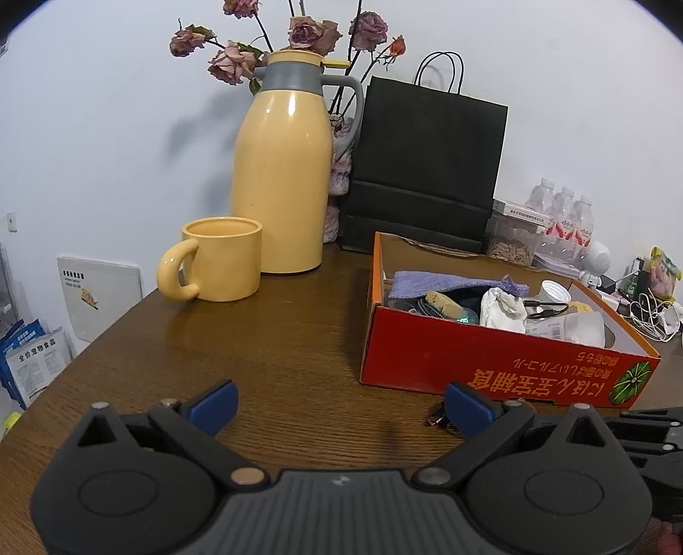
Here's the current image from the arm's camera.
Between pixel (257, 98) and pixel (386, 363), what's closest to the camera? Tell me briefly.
Of pixel (257, 98) and pixel (386, 363), the shallower in depth is pixel (386, 363).
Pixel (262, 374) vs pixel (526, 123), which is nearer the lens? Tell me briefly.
Of pixel (262, 374) and pixel (526, 123), the shallower in depth is pixel (262, 374).
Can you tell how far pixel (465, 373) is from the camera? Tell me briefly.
Measured from the camera, pixel (465, 373) is 0.232 m away.
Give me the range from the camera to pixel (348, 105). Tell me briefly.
Pixel (348, 105) sits 0.550 m from the camera.
